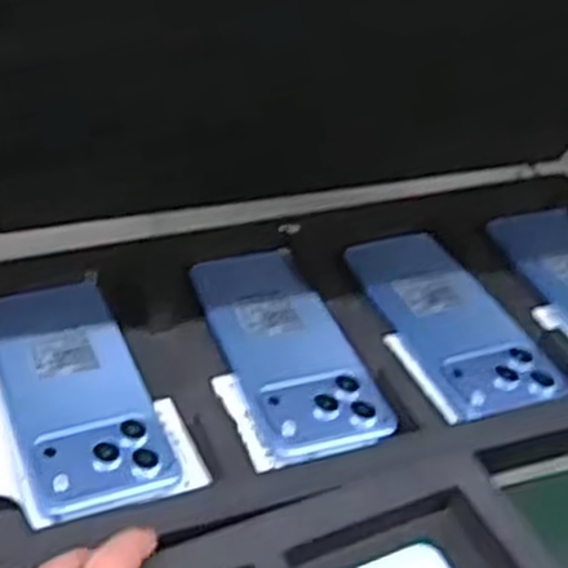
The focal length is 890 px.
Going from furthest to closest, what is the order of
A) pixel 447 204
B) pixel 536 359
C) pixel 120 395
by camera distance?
pixel 447 204, pixel 536 359, pixel 120 395

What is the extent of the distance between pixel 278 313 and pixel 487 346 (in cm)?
12.8

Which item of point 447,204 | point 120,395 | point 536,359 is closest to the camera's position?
point 120,395

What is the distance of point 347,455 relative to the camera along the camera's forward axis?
49.2 centimetres

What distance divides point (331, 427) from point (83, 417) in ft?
0.444

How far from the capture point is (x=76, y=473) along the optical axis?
0.441 meters

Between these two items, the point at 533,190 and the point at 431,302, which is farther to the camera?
the point at 533,190

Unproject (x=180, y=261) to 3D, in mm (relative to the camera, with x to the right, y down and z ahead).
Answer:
(-68, -15, 574)

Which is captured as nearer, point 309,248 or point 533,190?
point 309,248

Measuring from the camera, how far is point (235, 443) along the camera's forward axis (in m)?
0.486

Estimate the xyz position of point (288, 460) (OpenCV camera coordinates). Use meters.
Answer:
(0.001, 0.094, 0.484)

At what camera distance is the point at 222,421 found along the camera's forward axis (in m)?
0.497

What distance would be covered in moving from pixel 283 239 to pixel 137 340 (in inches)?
5.18

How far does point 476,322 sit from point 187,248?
0.618ft

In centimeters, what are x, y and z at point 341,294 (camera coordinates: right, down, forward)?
(3.6, 0.7, 58.6)

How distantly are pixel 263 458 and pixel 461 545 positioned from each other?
106 mm

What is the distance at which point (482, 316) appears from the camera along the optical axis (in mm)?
582

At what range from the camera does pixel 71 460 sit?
1.457 feet

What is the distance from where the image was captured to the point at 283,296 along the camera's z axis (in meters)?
0.566

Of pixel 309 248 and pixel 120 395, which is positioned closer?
pixel 120 395

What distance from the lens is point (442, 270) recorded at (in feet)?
2.011

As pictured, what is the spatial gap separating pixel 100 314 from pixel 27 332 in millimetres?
45

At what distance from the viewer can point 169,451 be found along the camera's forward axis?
0.460 metres
